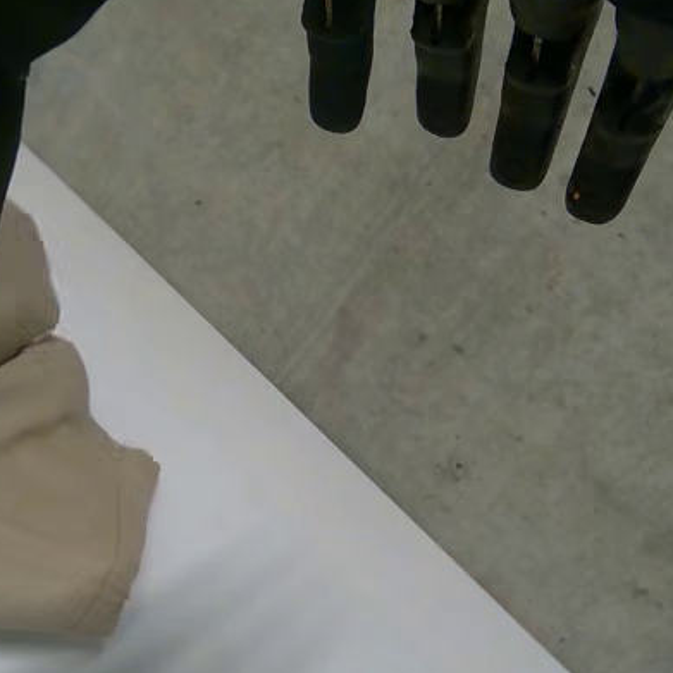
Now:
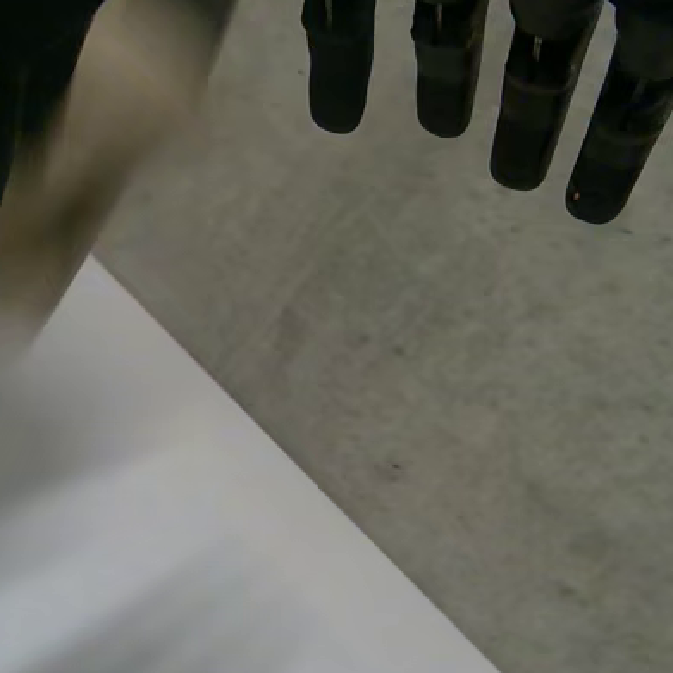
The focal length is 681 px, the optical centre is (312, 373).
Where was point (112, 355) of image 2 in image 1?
[172, 360]
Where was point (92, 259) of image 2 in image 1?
[145, 264]
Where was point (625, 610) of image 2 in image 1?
out of view
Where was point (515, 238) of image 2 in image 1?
[578, 230]
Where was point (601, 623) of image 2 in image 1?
out of view
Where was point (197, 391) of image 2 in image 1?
[255, 394]
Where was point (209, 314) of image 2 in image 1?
[264, 316]
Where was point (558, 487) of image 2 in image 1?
[629, 485]
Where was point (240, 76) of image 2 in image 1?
[290, 77]
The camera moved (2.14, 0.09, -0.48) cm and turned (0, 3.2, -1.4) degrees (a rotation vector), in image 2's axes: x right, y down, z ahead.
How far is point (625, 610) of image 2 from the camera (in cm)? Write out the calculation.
In image 1: out of view, so can't triangulate
Estimated depth ≈ 62.8 cm
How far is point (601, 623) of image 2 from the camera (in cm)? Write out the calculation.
In image 1: out of view, so can't triangulate
Estimated depth ≈ 63.7 cm
